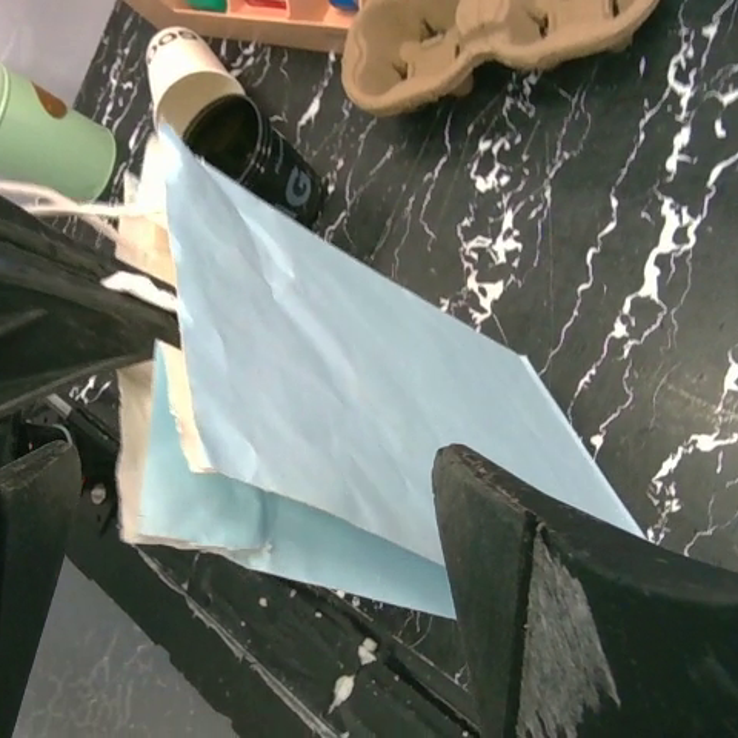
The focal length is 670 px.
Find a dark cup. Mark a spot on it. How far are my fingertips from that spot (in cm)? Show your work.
Where the fingertips would meet: pixel (251, 455), depth ≈ 14.9 cm
Dark cup: pixel (234, 139), depth ≈ 51.6 cm
Forward = object depth - fingertip depth = 51.6 - 14.9 = 36.7 cm
Right of the fingertips ≈ -3.3 cm
Down from the fingertips ≈ -20.1 cm
Distance = √(forward² + right² + down²) = √(36.7² + (-3.3)² + (-20.1)²) = 42.0 cm
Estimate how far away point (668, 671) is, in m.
0.062
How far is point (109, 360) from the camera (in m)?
0.185
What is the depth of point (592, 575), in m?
0.076
